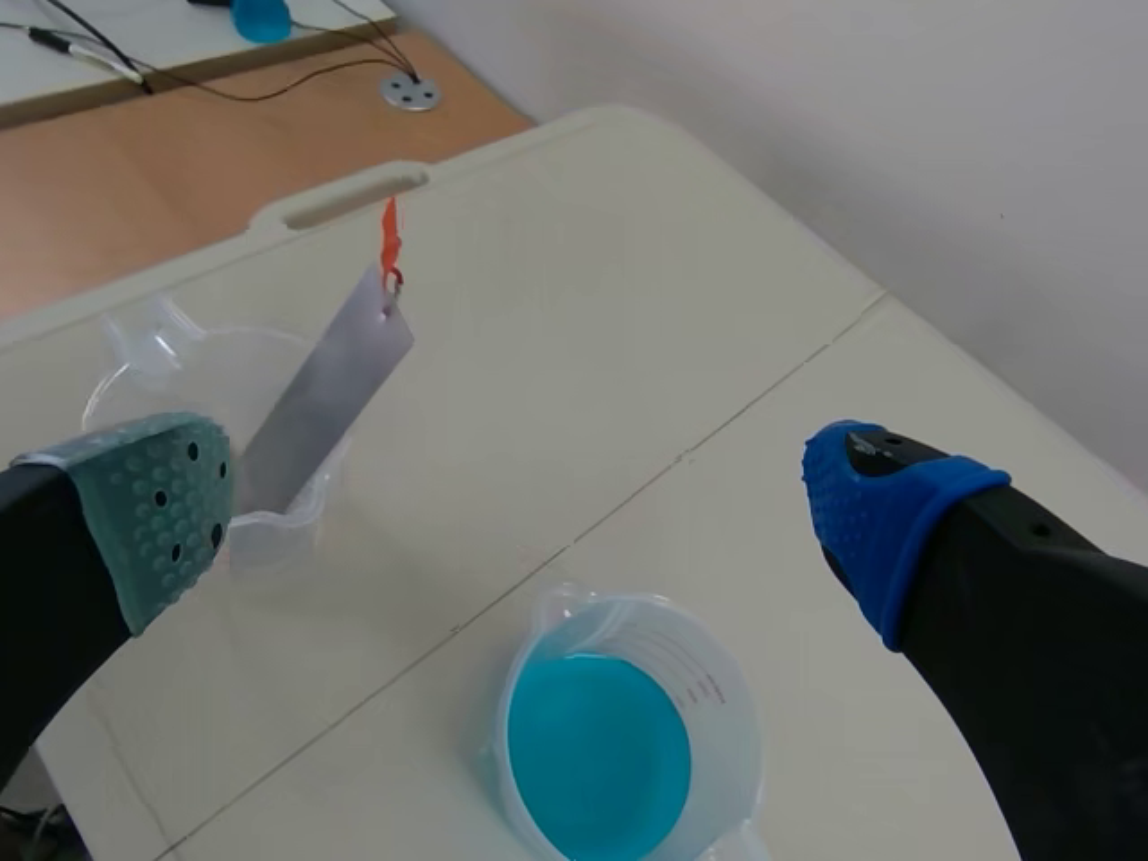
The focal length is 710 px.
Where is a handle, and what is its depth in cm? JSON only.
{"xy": [320, 205], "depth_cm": 45.7}
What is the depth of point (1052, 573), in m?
0.07
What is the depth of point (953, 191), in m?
0.57
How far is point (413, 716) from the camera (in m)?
0.29
